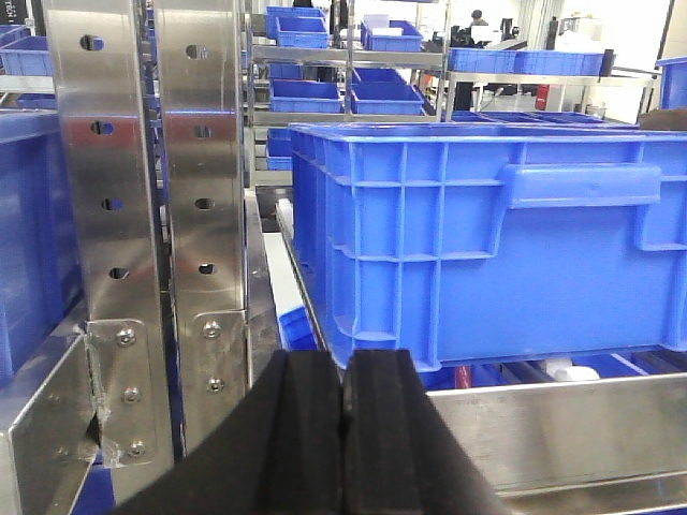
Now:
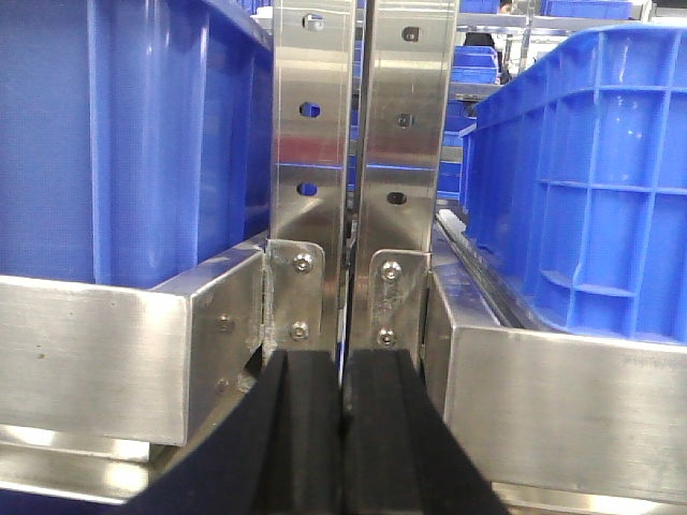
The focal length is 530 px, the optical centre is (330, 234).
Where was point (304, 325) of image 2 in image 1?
[135, 390]
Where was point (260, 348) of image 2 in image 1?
[95, 417]
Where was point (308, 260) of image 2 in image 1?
[130, 334]
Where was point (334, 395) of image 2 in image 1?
on the gripper
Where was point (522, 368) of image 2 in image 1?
hidden
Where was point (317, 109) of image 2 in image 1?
[118, 203]
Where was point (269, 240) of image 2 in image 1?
[89, 322]
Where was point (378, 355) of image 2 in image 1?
on the gripper
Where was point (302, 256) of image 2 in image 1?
[123, 332]
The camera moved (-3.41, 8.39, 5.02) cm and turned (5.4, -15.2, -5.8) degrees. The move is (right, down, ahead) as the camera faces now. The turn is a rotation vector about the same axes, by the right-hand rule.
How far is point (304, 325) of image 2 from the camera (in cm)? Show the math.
Same point in image 1: (135, 390)
Lens distortion: small
With the camera's turn undone = (135, 390) rotated by (-5.4, 15.2, 5.8) degrees = (264, 421)
Parallax in y = 421 − 325 = 96 px
Pixels from centre = 421 − 234 = 187 px
Depth = (focal length × move down − pixels from centre × move ahead) ÷ parallax = (530 × 8.39 − 187 × 5.02) ÷ 96 = (4446.7 − 938.74) ÷ 96 = 3507.96 ÷ 96 = 36.5 cm
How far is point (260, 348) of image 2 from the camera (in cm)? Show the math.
Same point in image 1: (95, 417)
Lens distortion: small
With the camera's turn undone = (95, 417) rotated by (-5.4, 15.2, 5.8) degrees = (225, 440)
Parallax in y = 440 − 348 = 92 px
Pixels from centre = 440 − 234 = 206 px
Depth = (focal length × move down − pixels from centre × move ahead) ÷ parallax = (530 × 8.39 − 206 × 5.02) ÷ 92 = (4446.7 − 1034.12) ÷ 92 = 3412.58 ÷ 92 = 37.1 cm
